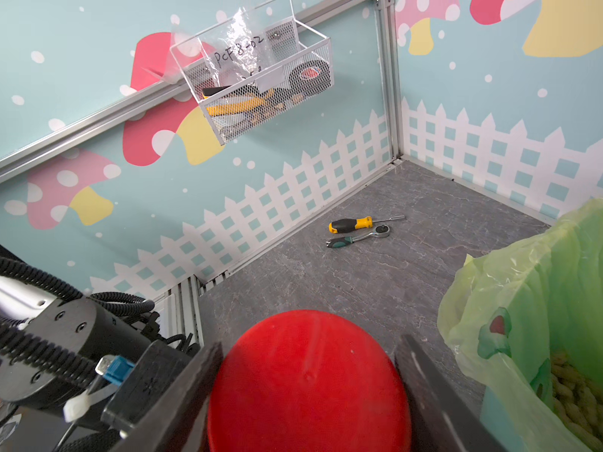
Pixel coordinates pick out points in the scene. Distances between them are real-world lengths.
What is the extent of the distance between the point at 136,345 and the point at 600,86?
65.6 centimetres

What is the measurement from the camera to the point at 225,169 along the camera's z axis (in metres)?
0.628

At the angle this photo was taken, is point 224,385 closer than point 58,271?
Yes

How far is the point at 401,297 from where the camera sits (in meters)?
0.493

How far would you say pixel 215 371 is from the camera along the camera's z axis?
0.078 m

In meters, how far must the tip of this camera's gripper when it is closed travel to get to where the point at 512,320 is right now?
0.183

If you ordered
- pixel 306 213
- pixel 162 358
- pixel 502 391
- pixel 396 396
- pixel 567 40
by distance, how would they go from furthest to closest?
pixel 306 213, pixel 567 40, pixel 502 391, pixel 162 358, pixel 396 396

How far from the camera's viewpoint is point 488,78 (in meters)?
0.499

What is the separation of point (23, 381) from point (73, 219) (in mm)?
518

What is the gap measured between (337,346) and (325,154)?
2.277 feet

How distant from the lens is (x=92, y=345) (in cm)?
15.2

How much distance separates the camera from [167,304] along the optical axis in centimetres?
67.4

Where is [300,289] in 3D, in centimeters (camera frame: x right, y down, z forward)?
(-0.3, 13.3, 58.2)

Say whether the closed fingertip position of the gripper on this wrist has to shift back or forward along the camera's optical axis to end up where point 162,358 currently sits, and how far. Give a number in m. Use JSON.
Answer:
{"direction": "forward", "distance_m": 0.018}

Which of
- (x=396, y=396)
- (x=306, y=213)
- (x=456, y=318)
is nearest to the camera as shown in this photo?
(x=396, y=396)

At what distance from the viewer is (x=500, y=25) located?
439 millimetres

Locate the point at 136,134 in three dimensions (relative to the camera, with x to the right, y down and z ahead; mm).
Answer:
(-335, -174, 511)

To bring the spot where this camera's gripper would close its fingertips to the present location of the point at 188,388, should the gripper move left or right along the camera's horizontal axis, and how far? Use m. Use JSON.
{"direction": "left", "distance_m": 0.029}

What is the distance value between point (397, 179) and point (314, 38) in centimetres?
40.2

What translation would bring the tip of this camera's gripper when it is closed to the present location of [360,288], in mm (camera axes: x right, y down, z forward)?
(123, 73, 438)

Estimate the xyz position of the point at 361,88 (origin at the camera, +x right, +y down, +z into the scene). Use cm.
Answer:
(16.4, -35.3, 68.5)

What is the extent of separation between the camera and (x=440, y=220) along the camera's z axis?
1.910ft

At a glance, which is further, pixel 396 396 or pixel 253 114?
pixel 253 114

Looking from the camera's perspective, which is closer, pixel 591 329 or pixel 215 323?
pixel 591 329

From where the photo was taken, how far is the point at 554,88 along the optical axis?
0.419m

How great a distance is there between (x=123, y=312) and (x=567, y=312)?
15.46 inches

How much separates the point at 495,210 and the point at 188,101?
0.697 m
